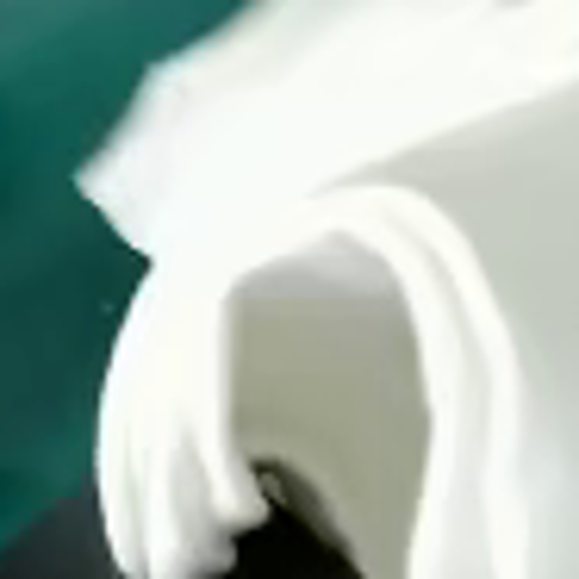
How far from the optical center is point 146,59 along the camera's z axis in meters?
0.539

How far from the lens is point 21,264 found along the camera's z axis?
21.67 inches

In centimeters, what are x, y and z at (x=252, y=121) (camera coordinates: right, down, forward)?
(-1.3, -5.8, 49.4)

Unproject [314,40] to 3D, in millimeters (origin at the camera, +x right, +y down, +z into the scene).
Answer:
(8, -84, 487)

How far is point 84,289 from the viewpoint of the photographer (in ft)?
1.748

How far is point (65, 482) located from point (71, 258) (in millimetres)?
85

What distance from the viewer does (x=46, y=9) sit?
0.569 metres

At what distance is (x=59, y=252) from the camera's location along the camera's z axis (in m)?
0.542

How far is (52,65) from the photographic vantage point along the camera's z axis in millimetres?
562

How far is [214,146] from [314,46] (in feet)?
0.161

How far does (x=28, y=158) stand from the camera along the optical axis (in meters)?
0.559

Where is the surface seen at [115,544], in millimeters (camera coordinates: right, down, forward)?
(-17, 24, 136)

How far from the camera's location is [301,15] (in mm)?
492

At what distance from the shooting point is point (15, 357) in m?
0.544
